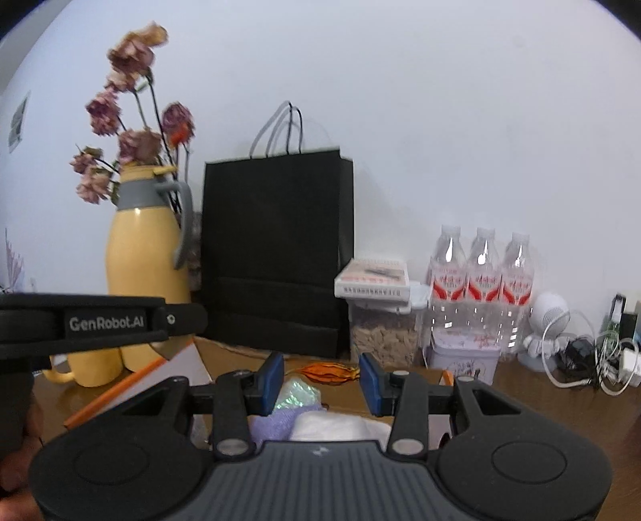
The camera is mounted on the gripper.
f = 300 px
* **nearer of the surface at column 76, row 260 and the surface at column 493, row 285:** The surface at column 493, row 285.
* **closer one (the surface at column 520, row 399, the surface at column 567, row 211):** The surface at column 520, row 399.
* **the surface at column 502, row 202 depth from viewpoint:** 17.2 in.
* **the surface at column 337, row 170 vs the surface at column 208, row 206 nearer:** The surface at column 337, row 170.
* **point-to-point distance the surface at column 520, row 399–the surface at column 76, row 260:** 51.0 in.
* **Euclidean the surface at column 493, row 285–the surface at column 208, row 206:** 19.7 in.
